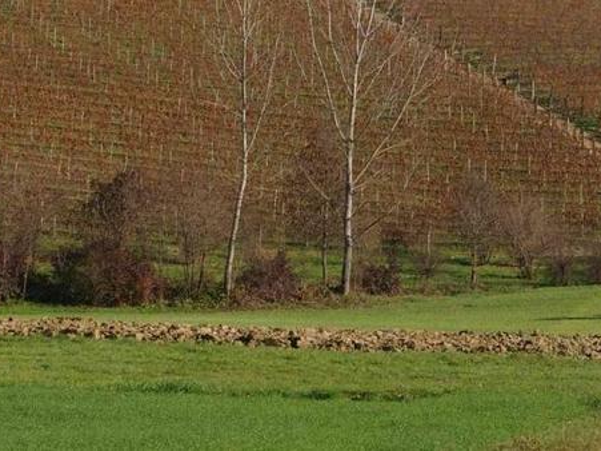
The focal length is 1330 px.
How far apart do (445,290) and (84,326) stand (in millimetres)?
28343

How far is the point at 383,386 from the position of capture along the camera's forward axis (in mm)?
21267

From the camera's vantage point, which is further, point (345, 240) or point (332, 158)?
point (332, 158)

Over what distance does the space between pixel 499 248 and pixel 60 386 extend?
151ft

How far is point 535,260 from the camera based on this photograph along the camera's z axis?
6414 centimetres

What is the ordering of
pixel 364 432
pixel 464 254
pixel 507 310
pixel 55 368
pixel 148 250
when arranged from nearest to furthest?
1. pixel 364 432
2. pixel 55 368
3. pixel 507 310
4. pixel 148 250
5. pixel 464 254

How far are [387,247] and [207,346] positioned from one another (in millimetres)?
35877

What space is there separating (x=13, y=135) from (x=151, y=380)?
192 feet

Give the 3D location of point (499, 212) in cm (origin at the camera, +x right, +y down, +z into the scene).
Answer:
(924, -59, 6183)

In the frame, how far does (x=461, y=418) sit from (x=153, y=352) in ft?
37.3

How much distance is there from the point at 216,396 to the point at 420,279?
39738 mm

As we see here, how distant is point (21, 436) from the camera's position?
1464 cm

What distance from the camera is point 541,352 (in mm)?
27043

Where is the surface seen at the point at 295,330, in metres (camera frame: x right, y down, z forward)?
(-0.12, 2.39, 30.25)

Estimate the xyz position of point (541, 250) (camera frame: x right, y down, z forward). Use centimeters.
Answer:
(1142, 117, 6295)

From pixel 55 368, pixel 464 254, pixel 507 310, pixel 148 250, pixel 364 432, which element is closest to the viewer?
pixel 364 432

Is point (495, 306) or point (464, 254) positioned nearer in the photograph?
point (495, 306)

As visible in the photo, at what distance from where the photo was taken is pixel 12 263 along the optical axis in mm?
50377

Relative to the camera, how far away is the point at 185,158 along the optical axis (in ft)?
253

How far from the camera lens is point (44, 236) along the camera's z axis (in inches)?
2409

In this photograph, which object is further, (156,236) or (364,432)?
(156,236)

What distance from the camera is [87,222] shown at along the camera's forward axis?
54.5m

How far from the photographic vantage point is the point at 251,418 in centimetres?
1665
